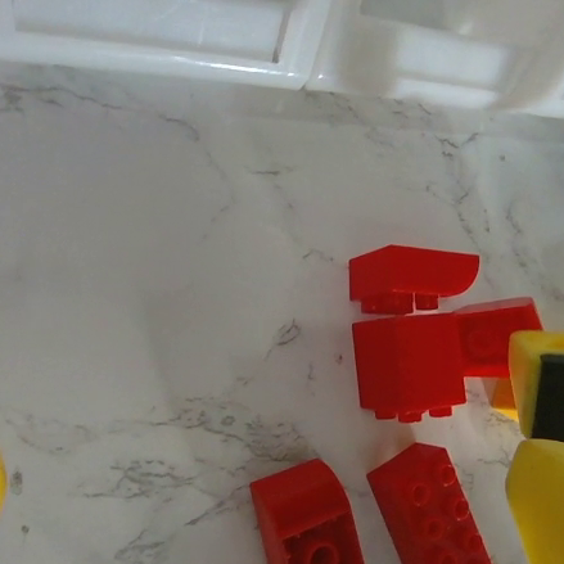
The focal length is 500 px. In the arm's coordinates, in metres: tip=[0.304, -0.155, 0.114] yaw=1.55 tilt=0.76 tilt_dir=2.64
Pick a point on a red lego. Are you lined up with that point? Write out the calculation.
Red lego: at (301, 504)
Going straight down, the gripper lands at: (145, 420)
Gap right in the picture ≈ 0.055 m
Gap up in the picture ≈ -0.030 m
Picture right, in the arm's axes = (cos(yaw), sin(yaw)) = (cos(1.55), sin(1.55)) = (0.021, 1.000)
Picture up, in the arm's axes = (-sin(yaw), cos(yaw)) = (-1.000, 0.021)
Move = gap right × picture right + gap up × picture up = 0.055 × (0.021, 1.000) + (-0.030) × (-1.000, 0.021) = (0.031, 0.054) m
Target = tip + move = (0.304, -0.155) + (0.031, 0.054) = (0.335, -0.101) m
Length of the move = √(0.031² + 0.054²) = 0.062 m
Lined up (within 0.02 m)? 0.062 ≥ 0.02, so no
